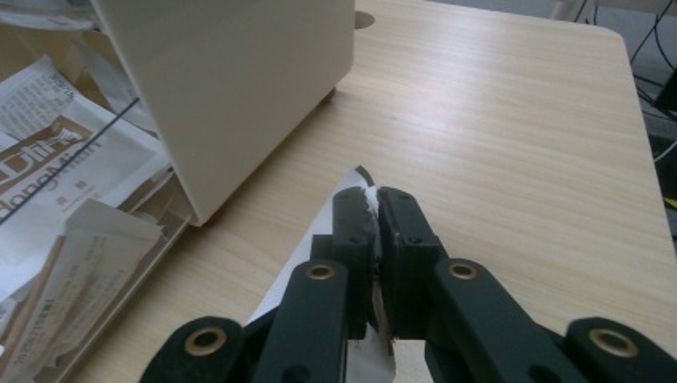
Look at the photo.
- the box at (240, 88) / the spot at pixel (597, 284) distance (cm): 18
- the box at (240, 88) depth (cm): 14
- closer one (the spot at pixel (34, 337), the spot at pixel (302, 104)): spot at pixel (34, 337)
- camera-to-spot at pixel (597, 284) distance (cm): 15
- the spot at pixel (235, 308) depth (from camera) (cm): 15
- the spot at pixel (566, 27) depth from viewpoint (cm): 33
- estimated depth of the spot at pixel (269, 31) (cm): 15
